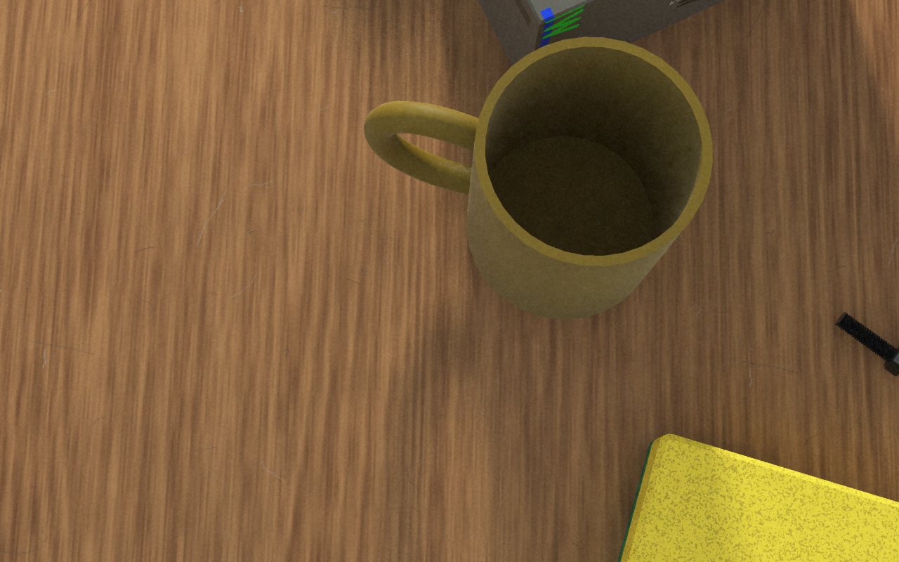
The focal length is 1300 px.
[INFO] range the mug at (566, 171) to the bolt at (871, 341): 0.12 m
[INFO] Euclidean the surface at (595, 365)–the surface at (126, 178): 0.18 m
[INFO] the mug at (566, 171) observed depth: 0.46 m
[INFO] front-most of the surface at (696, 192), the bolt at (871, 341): the surface at (696, 192)
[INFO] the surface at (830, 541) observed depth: 0.42 m
